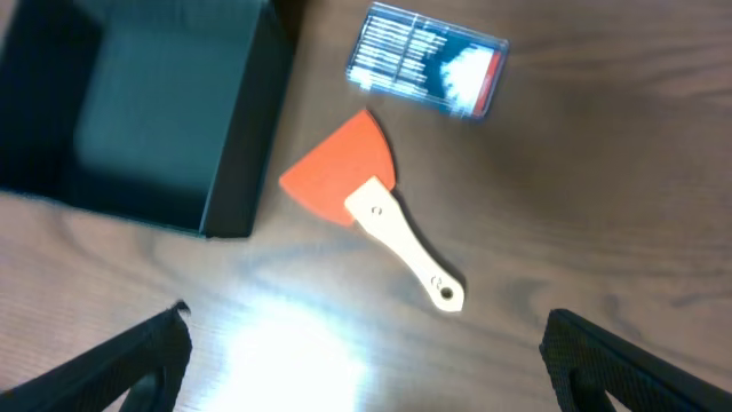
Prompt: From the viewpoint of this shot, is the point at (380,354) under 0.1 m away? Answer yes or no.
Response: No

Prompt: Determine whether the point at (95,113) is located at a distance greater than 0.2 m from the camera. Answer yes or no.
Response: Yes

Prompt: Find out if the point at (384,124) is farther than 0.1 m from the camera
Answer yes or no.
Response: Yes

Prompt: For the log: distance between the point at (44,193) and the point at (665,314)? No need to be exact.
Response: 0.54 m

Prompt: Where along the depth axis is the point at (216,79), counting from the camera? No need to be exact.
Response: 0.35 m

